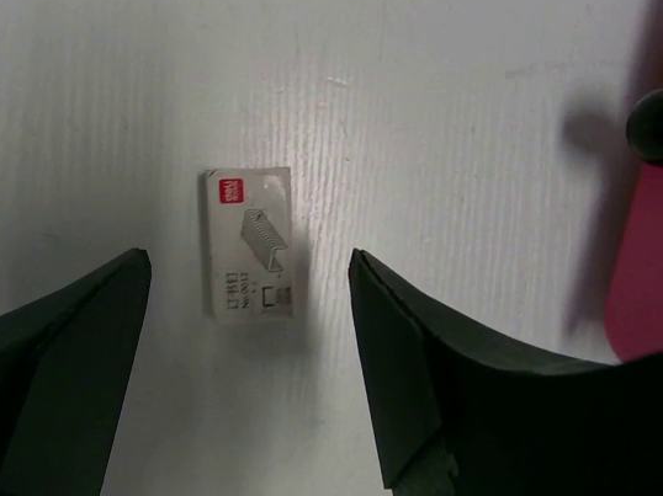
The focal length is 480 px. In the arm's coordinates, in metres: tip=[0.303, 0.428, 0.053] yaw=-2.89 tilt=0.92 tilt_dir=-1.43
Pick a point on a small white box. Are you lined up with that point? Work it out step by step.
Small white box: pixel (248, 228)
Going straight down, the gripper lands at: (242, 257)
Error right in the image ≈ 0.002 m
Error up in the image ≈ 0.010 m
Image right, in the arm's axes = (cos(yaw), sin(yaw)) = (cos(-2.89), sin(-2.89)) = (-0.969, -0.249)
Image up, in the arm's axes = (-sin(yaw), cos(yaw)) = (0.249, -0.969)
Move = error right · image right + error up · image up = 0.002 · (-0.969, -0.249) + 0.010 · (0.249, -0.969) = (0.001, -0.010) m
Goal = tip + move = (0.303, 0.428) + (0.001, -0.010) = (0.304, 0.418) m
Length of the move = √(0.001² + (-0.010)²) = 0.010 m
Lined up (within 0.02 m)? 0.010 < 0.02, so yes
